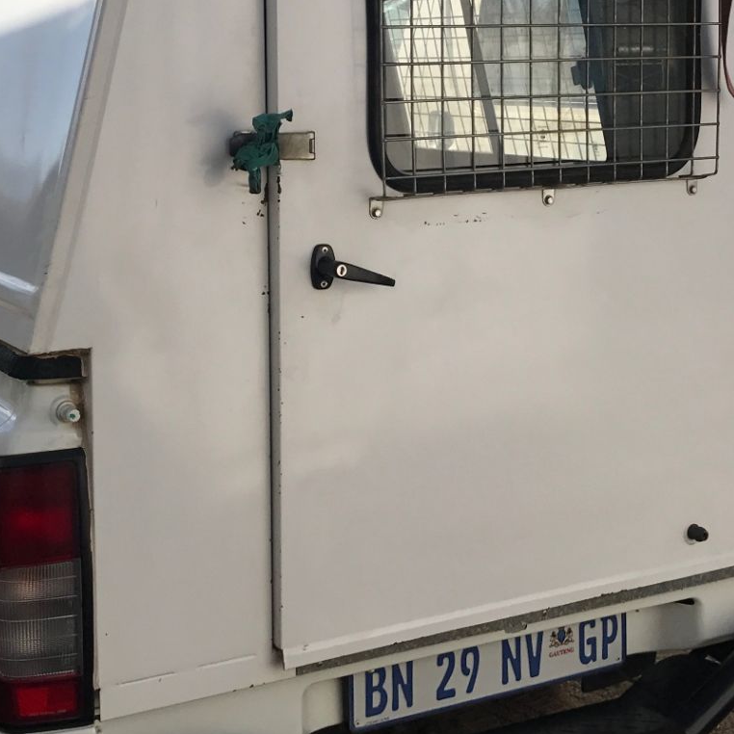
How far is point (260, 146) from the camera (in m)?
2.344
